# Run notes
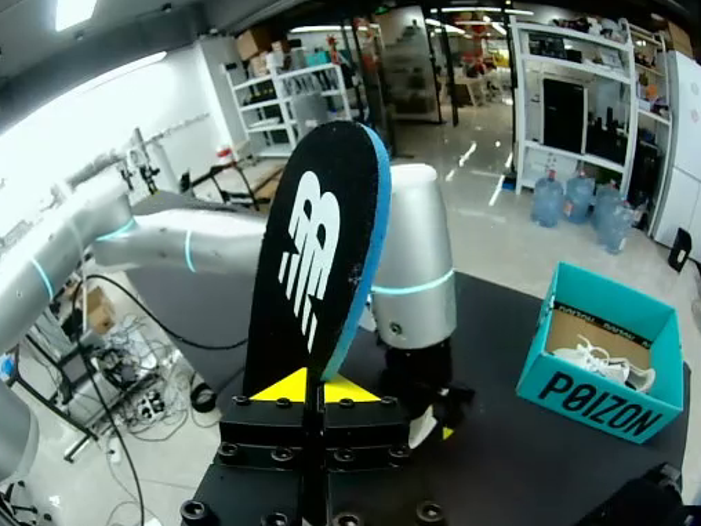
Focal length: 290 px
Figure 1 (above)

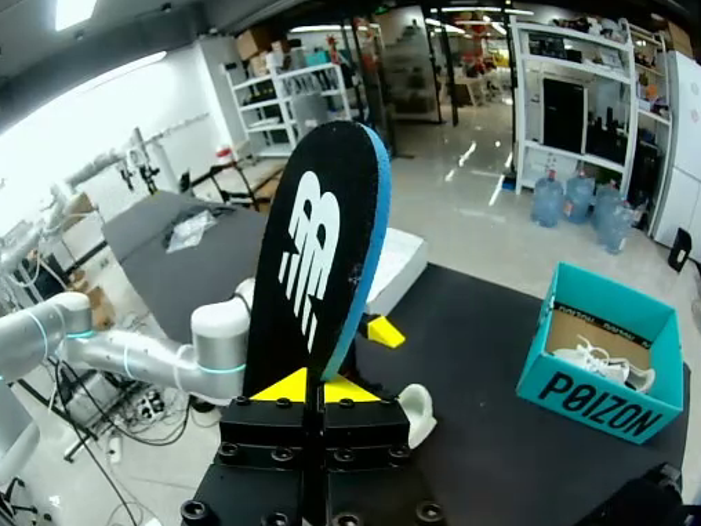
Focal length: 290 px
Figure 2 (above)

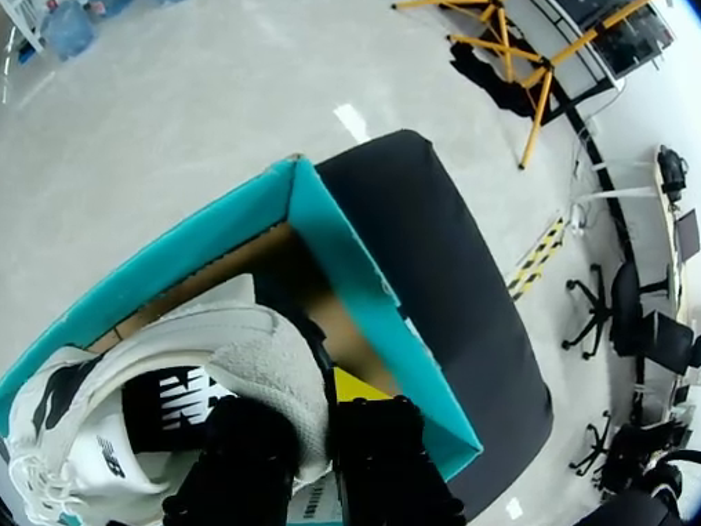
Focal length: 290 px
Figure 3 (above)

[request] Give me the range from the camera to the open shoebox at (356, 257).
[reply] 0.21 m.
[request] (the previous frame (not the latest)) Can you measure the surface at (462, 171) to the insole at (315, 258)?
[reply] 3.55 m.
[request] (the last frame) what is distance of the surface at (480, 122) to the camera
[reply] 1.43 m.
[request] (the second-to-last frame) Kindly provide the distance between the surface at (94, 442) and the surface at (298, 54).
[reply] 5.13 m.
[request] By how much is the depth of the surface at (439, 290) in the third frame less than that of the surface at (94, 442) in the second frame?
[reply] 0.69 m.
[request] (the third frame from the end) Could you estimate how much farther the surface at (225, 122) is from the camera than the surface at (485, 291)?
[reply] 3.65 m.
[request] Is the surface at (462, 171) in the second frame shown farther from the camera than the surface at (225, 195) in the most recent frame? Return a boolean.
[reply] True
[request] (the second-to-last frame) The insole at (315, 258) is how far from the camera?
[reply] 0.12 m.
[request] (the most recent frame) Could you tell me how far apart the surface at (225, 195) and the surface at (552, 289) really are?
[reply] 1.89 m.
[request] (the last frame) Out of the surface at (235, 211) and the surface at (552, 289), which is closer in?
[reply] The surface at (235, 211).
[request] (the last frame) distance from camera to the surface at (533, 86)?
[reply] 1.48 m.
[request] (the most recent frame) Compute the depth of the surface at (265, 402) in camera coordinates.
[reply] 0.08 m.
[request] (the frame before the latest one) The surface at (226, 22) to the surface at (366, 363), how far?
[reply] 5.44 m.
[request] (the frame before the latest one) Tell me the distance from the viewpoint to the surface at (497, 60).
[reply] 4.51 m.
